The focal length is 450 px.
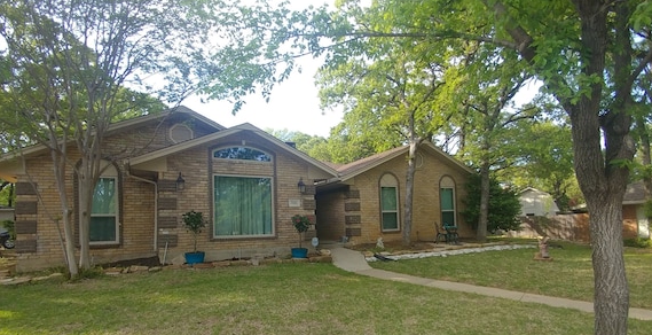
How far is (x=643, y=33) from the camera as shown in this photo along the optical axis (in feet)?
19.1

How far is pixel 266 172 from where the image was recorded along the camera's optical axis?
14.0 meters

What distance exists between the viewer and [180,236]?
12335mm

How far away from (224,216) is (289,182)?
235 cm

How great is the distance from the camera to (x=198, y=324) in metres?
6.36

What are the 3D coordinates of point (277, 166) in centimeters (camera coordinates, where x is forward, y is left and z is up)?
(1423, 154, 2)

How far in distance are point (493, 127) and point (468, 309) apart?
46.1 ft

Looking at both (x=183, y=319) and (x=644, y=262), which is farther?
(x=644, y=262)

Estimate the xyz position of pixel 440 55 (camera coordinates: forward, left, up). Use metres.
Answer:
(6.21, -1.57, 1.54)

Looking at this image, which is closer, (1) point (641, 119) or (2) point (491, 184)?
(1) point (641, 119)

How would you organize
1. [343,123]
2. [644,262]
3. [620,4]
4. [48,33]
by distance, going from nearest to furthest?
[620,4] < [48,33] < [644,262] < [343,123]

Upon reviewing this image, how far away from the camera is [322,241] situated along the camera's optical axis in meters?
17.8

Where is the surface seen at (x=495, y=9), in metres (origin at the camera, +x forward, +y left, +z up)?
(4.47, -1.67, 1.56)

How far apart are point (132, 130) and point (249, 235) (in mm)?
4787

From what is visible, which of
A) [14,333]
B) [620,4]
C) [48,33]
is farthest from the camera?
[48,33]

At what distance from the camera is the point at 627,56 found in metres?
4.55

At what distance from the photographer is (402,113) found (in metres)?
17.1

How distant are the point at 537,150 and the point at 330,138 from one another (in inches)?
600

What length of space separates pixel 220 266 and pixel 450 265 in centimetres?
619

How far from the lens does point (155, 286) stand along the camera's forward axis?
912 cm

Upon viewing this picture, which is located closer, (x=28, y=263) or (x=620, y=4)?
(x=620, y=4)

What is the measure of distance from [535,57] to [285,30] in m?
2.63

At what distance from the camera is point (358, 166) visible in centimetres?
1715
